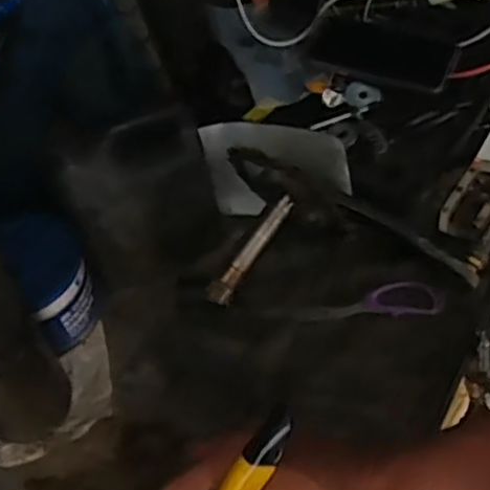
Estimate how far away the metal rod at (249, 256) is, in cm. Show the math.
Edges: (287, 195), (212, 302)
Physical span ≈ 12.0 cm
Span in the image = √((287 − 212)² + (302 − 195)²) = 131 px
Focal length ≈ 730 px
Depth = focal length × physical span ÷ span in the image = 730 × 12.0 ÷ 131 = 66.9 cm
